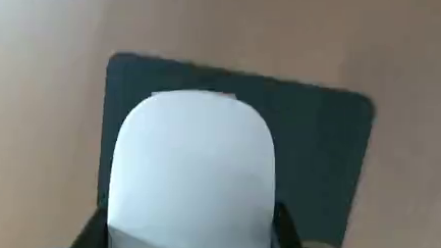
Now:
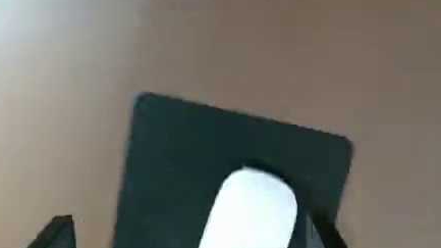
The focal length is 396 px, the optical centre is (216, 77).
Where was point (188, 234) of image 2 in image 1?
hidden
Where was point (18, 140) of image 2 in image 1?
out of view
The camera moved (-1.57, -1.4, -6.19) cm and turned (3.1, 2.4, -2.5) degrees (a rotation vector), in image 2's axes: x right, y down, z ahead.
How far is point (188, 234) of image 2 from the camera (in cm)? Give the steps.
Match in image 1: hidden, so can't triangulate
Depth by eye ≈ 31.5 cm
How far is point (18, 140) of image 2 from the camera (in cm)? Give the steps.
Match in image 1: out of view, so can't triangulate
Depth by eye ≈ 32.9 cm
